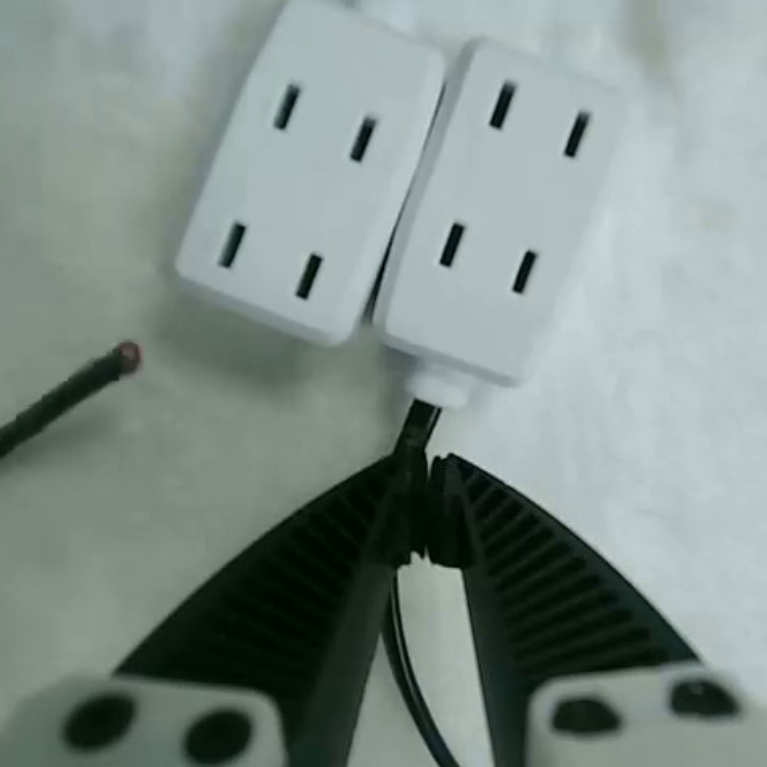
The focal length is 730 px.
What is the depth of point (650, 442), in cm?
14.0
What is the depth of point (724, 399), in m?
0.139
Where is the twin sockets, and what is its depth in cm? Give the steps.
Position in the image: (494, 205)
Edge pixels: (446, 362), (551, 66)
Apparent size = √((551 − 446)² + (362 − 66)²) = 314 px
Real size ≈ 4.7 cm
Depth = focal length × real size / apparent size = 730 × 4.7 / 314 = 10.9 cm
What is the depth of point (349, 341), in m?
0.134
